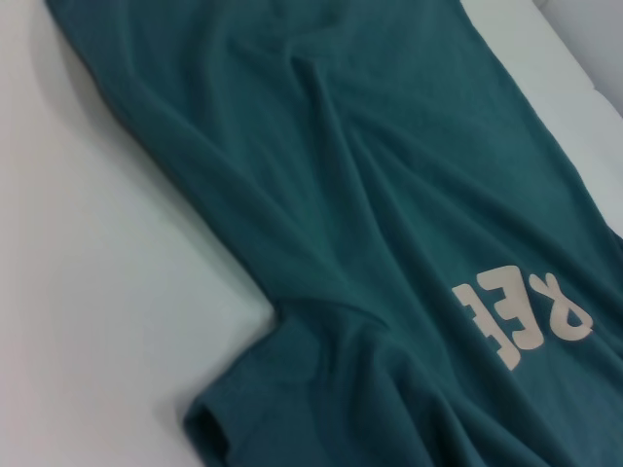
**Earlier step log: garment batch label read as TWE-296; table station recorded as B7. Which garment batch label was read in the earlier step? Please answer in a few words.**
TWE-296

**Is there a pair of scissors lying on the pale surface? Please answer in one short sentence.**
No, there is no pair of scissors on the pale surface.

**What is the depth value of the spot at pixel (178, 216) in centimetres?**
About 25.1 centimetres.

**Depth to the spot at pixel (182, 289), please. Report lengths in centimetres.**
About 23.1 centimetres.

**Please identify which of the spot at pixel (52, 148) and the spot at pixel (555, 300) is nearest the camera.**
The spot at pixel (52, 148).

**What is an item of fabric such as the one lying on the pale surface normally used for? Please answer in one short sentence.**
It is normally used as clothing or as a covering.

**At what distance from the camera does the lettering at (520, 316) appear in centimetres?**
About 37.1 centimetres.

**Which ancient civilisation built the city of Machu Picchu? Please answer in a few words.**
The Inca civilisation

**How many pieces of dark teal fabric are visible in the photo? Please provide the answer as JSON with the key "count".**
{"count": 1}

